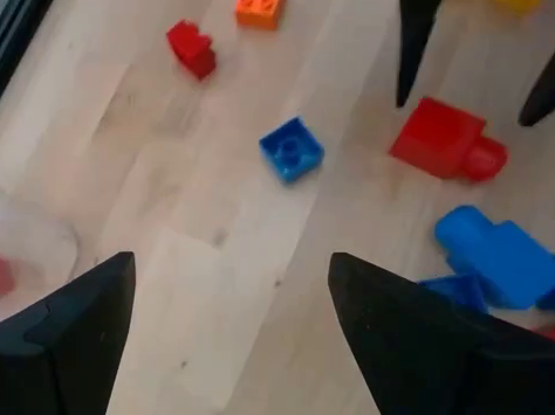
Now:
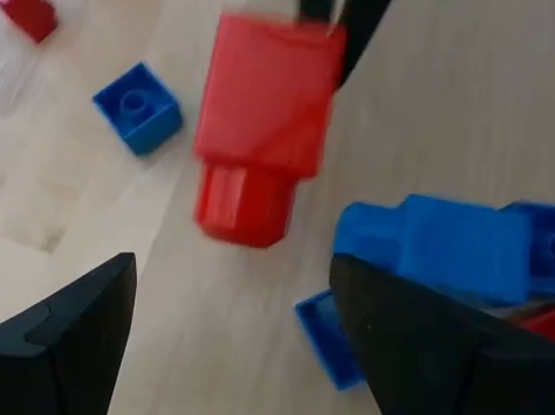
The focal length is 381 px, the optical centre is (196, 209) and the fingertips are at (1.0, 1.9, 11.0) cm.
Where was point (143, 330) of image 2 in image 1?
[288, 301]
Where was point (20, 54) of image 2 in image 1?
[185, 89]
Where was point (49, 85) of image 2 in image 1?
[212, 119]
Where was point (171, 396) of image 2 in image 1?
[303, 349]
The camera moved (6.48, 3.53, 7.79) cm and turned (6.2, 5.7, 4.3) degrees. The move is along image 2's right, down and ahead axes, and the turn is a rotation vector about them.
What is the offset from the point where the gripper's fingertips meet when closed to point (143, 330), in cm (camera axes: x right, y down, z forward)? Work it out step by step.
Same point in image 1: (288, 301)
Lens distortion: small
Without the rotation = (288, 301) rotated by (-6.2, -5.7, -4.3) degrees = (259, 338)
Parallax in x = 259 - 143 = 116 px
Pixels from centre = 259 - 196 = 63 px
Depth = (focal length * move right - pixels from centre * move ahead) / parallax = (381 * 6.48 - 63 * 7.79) / 116 = (2468.88 - 490.77) / 116 = 1978.11 / 116 = 17.1 cm
Right of the camera = (x - centre x) * depth / focal length = (143 - 196) * 17.1 / 381 = -2.4 cm
Down from the camera = (y - centre y) * depth / focal length = (330 - 209) * 17.1 / 381 = 5.4 cm
From the fingertips = (right, down, depth) - fingertips = (-2.4, 5.4, 17.1) - (1.0, 1.9, 11.0) = (-3.4, 3.5, 6.1) cm
Between the fingers? no
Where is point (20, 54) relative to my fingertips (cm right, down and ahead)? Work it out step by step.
Same point in image 1: (185, 89)
Lens distortion: small
Without the rotation = (185, 89) rotated by (-6.2, -5.7, -4.3) degrees = (140, 135)
Parallax in x = 140 - 20 = 120 px
Pixels from centre = 140 - 196 = -56 px
Depth = (focal length * move right - pixels from centre * move ahead) / parallax = (381 * 6.48 - (-56) * 7.79) / 120 = (2468.88 - (-436.24)) / 120 = 2905.12 / 120 = 24.2 cm
Right of the camera ~ -11.3 cm
Down from the camera ~ -10.0 cm
From the fingertips = (right, down, depth) - fingertips = (-11.3, -10.0, 24.2) - (1.0, 1.9, 11.0) = (-12.3, -11.9, 13.2) cm
Between the fingers? no
